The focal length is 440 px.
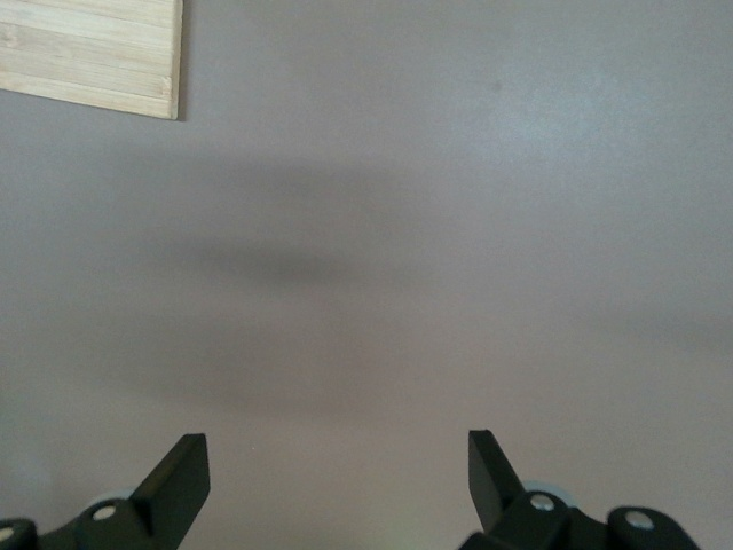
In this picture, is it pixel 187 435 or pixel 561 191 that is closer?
pixel 187 435

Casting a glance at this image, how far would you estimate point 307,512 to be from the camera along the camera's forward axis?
599 millimetres

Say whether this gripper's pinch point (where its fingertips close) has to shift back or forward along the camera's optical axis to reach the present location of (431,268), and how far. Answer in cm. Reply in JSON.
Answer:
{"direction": "forward", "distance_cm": 32.4}

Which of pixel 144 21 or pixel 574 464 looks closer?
pixel 144 21

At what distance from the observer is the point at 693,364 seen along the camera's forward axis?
0.490m

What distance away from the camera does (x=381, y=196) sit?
470mm

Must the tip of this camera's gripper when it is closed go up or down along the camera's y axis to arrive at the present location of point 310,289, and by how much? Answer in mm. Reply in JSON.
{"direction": "up", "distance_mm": 46}

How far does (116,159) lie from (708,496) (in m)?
0.798

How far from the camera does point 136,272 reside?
0.520 m

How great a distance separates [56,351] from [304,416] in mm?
328

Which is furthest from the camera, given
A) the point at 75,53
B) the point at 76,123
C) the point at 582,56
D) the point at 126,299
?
the point at 126,299

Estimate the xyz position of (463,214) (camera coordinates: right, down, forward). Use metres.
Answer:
(0.099, -0.065, 0.468)

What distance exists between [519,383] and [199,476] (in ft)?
1.451

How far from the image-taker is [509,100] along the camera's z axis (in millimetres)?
432

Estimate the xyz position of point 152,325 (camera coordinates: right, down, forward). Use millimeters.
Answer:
(-264, 60, 539)

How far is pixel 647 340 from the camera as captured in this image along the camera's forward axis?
19.19 inches

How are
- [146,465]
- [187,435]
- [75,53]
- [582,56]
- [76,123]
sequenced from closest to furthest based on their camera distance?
[187,435] < [582,56] < [75,53] < [76,123] < [146,465]

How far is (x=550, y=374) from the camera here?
1.671ft

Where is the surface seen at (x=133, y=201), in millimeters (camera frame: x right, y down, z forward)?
(-266, -85, 496)

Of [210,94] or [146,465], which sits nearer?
[210,94]

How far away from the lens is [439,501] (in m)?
0.574

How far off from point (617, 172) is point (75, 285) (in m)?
0.623

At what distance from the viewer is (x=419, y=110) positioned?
0.443m

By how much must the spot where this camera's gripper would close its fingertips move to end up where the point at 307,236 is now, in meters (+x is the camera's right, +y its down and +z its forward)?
(-0.057, -0.104, 0.326)

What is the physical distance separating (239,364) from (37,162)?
1.061 feet

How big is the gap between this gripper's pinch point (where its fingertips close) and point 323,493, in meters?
0.484

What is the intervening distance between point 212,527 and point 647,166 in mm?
707
